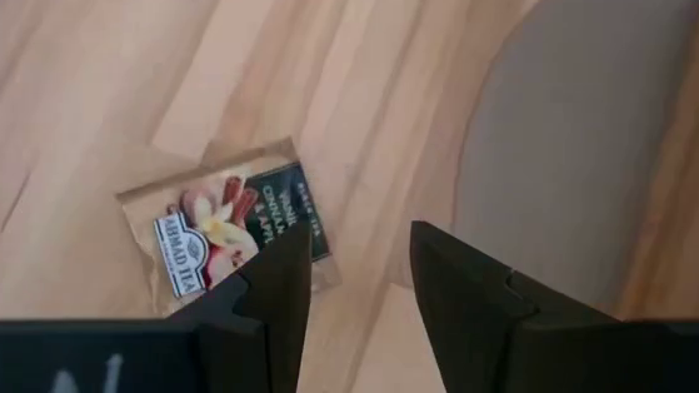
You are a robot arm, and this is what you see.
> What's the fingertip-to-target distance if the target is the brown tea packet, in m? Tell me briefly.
The gap is 0.082 m.
